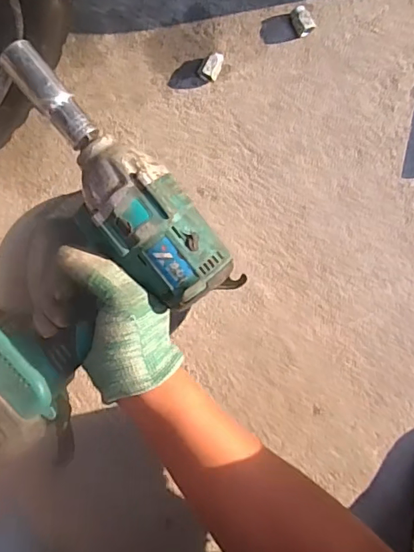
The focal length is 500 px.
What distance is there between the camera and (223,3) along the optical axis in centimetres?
53.4

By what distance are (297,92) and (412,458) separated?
43.0 cm

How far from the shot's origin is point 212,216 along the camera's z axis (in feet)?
1.81

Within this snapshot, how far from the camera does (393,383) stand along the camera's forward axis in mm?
578

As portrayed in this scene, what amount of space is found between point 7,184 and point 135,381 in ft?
1.02

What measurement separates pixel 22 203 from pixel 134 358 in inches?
11.28

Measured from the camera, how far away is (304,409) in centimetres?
57.1

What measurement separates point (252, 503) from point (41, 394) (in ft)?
0.55

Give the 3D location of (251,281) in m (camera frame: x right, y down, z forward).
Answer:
(0.050, 0.006, 0.561)

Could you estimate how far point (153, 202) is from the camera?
1.025 ft

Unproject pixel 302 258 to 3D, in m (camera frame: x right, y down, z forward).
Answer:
(0.107, -0.021, 0.562)

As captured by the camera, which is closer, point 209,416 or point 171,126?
point 209,416

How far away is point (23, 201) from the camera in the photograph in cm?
53.8

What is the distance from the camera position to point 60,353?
366 millimetres

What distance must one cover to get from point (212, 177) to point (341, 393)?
0.934 feet

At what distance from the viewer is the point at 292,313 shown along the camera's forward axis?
56.4 cm

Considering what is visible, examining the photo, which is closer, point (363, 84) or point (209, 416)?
point (209, 416)

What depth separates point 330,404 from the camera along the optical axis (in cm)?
57.3

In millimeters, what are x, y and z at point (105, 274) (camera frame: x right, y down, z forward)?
(-67, -1, 324)

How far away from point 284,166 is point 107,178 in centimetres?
28.6

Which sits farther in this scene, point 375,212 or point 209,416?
point 375,212
